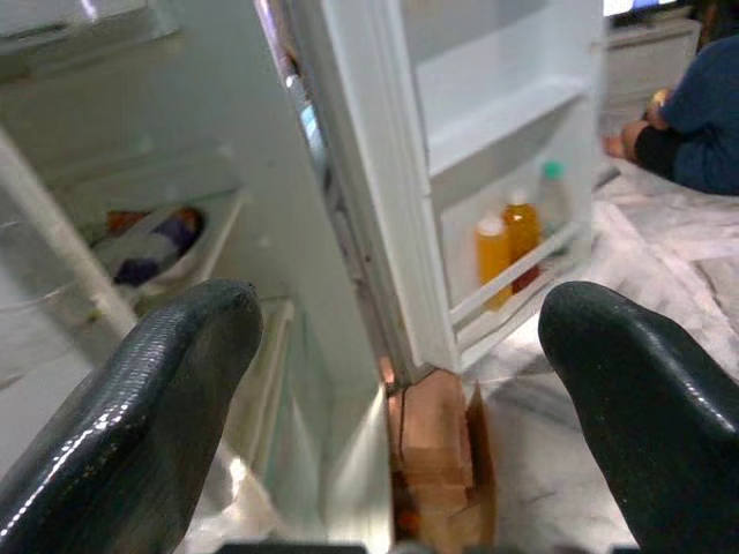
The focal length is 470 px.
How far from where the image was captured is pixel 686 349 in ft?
0.23

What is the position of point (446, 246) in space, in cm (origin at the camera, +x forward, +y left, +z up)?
(70.7, -11.0, 4.8)

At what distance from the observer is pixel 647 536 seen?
73 millimetres

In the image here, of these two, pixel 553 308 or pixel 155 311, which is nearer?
pixel 155 311

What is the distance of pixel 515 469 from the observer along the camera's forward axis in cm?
86.5

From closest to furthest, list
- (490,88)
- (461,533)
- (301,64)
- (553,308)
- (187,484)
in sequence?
(187,484) < (553,308) < (301,64) < (490,88) < (461,533)

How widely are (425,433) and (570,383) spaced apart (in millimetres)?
689

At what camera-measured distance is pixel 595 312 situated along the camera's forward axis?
8.5 centimetres

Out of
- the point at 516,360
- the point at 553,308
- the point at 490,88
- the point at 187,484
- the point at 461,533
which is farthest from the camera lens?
the point at 516,360

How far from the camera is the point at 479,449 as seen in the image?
33.63 inches

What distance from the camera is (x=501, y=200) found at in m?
0.73

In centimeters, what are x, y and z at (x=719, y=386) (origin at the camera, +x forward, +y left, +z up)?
(6.3, -4.7, -1.4)

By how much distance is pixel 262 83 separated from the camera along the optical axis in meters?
0.49

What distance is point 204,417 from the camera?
78mm

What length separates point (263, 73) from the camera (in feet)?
1.60

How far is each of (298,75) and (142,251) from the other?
0.24m

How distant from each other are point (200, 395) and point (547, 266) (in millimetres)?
800

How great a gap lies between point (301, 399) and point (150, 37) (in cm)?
45.5

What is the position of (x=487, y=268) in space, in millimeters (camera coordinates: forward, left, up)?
(748, -183, 16)

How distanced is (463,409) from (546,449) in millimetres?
197

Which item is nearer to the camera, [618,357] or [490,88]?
[618,357]

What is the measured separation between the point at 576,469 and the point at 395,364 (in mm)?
394

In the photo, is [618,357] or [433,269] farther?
[433,269]
